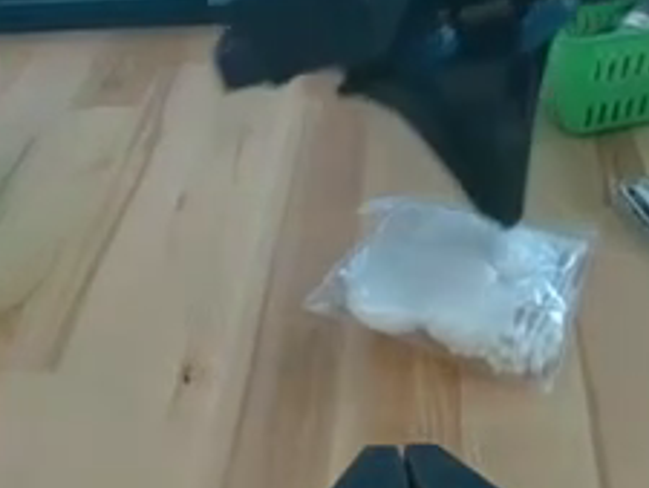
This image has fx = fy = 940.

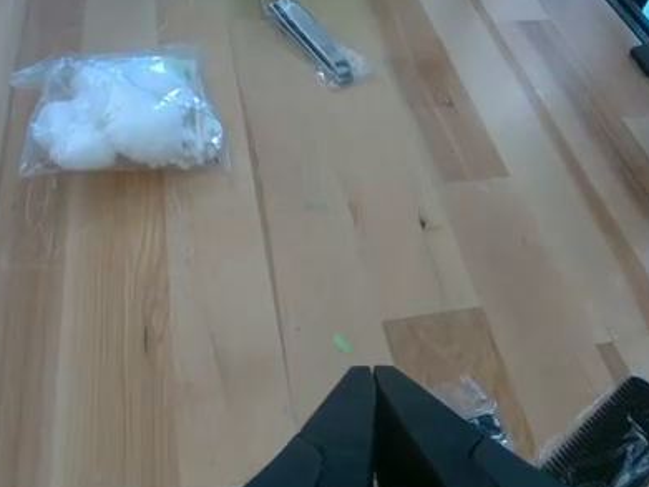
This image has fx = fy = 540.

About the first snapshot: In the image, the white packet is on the right.
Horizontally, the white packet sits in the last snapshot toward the left.
